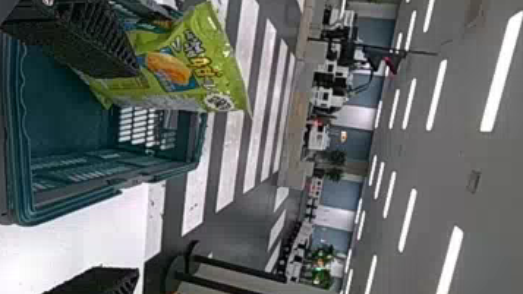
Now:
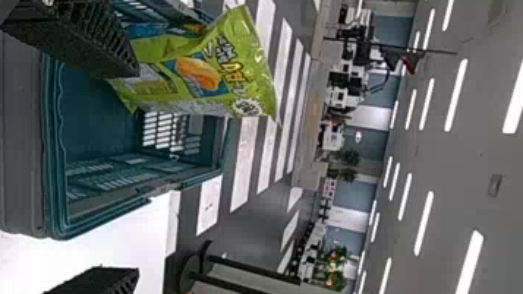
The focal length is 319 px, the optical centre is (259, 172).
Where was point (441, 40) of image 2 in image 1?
[422, 41]
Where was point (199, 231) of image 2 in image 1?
[185, 232]
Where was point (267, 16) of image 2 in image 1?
[250, 16]
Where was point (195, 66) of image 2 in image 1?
[164, 61]
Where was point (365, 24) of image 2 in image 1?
[349, 25]
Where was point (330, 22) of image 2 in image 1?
[314, 23]
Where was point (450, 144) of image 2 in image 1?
[432, 142]
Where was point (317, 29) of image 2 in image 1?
[301, 30]
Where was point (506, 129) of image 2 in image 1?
[483, 128]
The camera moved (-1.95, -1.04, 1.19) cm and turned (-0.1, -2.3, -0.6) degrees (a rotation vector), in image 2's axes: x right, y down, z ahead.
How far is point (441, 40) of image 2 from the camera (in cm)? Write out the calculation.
In image 1: (422, 41)
Lens distortion: small
With the camera's turn undone = (422, 41) rotated by (0.1, 2.3, 0.6) degrees = (440, 39)
Shift in x = 440 - 441 = -1 px, too small to triangulate
Estimated depth ≈ 758.8 cm
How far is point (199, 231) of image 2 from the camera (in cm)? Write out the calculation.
In image 1: (185, 232)
Lens distortion: small
With the camera's turn undone = (185, 232) rotated by (0.1, 2.3, 0.6) degrees = (198, 230)
Shift in x = 198 - 199 = -1 px, too small to triangulate
Estimated depth ≈ 271.6 cm
